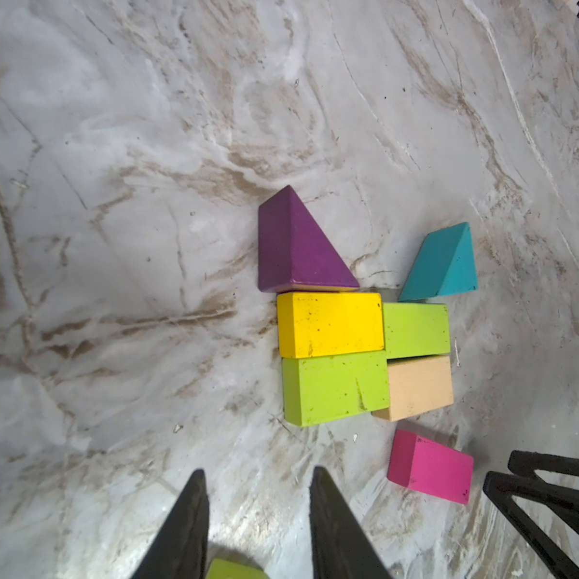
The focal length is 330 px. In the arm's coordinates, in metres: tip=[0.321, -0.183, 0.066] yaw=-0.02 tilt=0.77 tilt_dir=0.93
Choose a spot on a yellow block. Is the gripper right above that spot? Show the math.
Yellow block: at (330, 323)
Going straight down, the gripper lands at: (197, 440)
Gap right in the image: about 0.062 m
Gap up in the image: about 0.049 m
Image right, in the arm's axes = (cos(yaw), sin(yaw)) = (cos(-0.02), sin(-0.02)) = (1.000, -0.020)
Image up, in the arm's axes = (-sin(yaw), cos(yaw)) = (0.020, 1.000)
Move = gap right * image right + gap up * image up = 0.062 * (1.000, -0.020) + 0.049 * (0.020, 1.000) = (0.063, 0.048) m
Goal = tip + move = (0.321, -0.183) + (0.063, 0.048) = (0.384, -0.135) m
Distance to move = sqrt(0.063^2 + 0.048^2) = 0.079 m
Lined up (within 0.02 m)? 0.079 >= 0.02, so no
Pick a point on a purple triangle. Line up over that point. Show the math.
Purple triangle: at (295, 251)
Going straight down, the gripper lands at: (197, 440)
Gap right in the image: about 0.030 m
Gap up in the image: about 0.076 m
Image right, in the arm's axes = (cos(yaw), sin(yaw)) = (cos(-0.02), sin(-0.02)) = (1.000, -0.020)
Image up, in the arm's axes = (-sin(yaw), cos(yaw)) = (0.020, 1.000)
Move = gap right * image right + gap up * image up = 0.030 * (1.000, -0.020) + 0.076 * (0.020, 1.000) = (0.032, 0.075) m
Goal = tip + move = (0.321, -0.183) + (0.032, 0.075) = (0.353, -0.108) m
Distance to move = sqrt(0.032^2 + 0.075^2) = 0.082 m
Lined up already (within 0.02 m)? 0.082 >= 0.02, so no
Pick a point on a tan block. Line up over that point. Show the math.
Tan block: at (419, 386)
Going straight down, the gripper lands at: (197, 440)
Gap right in the image: about 0.131 m
Gap up in the image: about 0.017 m
Image right, in the arm's axes = (cos(yaw), sin(yaw)) = (cos(-0.02), sin(-0.02)) = (1.000, -0.020)
Image up, in the arm's axes = (-sin(yaw), cos(yaw)) = (0.020, 1.000)
Move = gap right * image right + gap up * image up = 0.131 * (1.000, -0.020) + 0.017 * (0.020, 1.000) = (0.131, 0.014) m
Goal = tip + move = (0.321, -0.183) + (0.131, 0.014) = (0.452, -0.169) m
Distance to move = sqrt(0.131^2 + 0.014^2) = 0.132 m
Lined up already (within 0.02 m)? 0.132 >= 0.02, so no
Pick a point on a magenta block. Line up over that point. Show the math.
Magenta block: at (430, 466)
Going straight down, the gripper lands at: (197, 440)
Gap right in the image: about 0.138 m
Gap up in the image: about -0.027 m
Image right, in the arm's axes = (cos(yaw), sin(yaw)) = (cos(-0.02), sin(-0.02)) = (1.000, -0.020)
Image up, in the arm's axes = (-sin(yaw), cos(yaw)) = (0.020, 1.000)
Move = gap right * image right + gap up * image up = 0.138 * (1.000, -0.020) + (-0.027) * (0.020, 1.000) = (0.137, -0.030) m
Goal = tip + move = (0.321, -0.183) + (0.137, -0.030) = (0.458, -0.213) m
Distance to move = sqrt(0.137^2 + (-0.030)^2) = 0.140 m
Lined up already (within 0.02 m)? 0.140 >= 0.02, so no
